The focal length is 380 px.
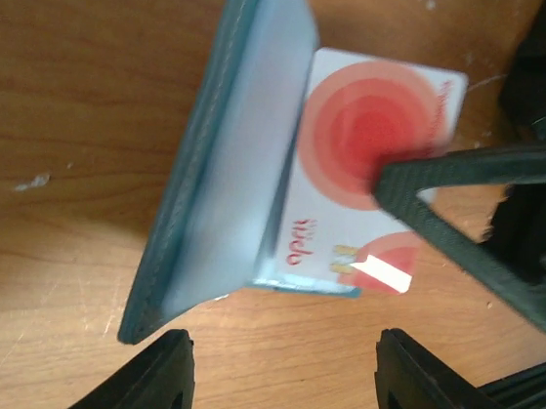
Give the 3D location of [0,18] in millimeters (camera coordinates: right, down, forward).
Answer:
(-74, -50, 105)

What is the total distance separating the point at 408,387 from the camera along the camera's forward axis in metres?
0.07

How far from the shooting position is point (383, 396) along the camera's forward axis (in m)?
0.09

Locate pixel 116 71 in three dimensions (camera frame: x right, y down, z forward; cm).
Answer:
(-5.0, -4.2, 12.3)

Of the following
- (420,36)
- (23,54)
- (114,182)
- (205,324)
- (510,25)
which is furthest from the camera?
(510,25)

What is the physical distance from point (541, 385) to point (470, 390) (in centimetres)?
48.8

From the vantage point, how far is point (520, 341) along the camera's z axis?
1.214 ft

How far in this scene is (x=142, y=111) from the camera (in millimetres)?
130

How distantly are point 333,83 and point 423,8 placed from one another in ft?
0.34

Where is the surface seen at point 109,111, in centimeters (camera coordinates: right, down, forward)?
(-5.3, -3.0, 12.4)

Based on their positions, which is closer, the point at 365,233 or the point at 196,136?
the point at 196,136

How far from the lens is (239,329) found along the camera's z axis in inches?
6.70

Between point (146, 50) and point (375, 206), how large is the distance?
0.10 m

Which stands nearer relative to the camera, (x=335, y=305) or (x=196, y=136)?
(x=196, y=136)

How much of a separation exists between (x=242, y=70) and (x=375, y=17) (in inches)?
4.97

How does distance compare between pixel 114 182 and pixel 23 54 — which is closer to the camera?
pixel 23 54

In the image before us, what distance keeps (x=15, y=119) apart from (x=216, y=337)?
0.11m

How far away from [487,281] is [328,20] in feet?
0.40

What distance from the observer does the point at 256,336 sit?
17.6cm

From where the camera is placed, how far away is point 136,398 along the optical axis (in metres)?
0.07

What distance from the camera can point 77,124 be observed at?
0.392ft

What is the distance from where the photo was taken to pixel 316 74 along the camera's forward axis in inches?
5.36

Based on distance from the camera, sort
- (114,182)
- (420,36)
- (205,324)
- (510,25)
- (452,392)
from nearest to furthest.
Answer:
1. (452,392)
2. (114,182)
3. (205,324)
4. (420,36)
5. (510,25)
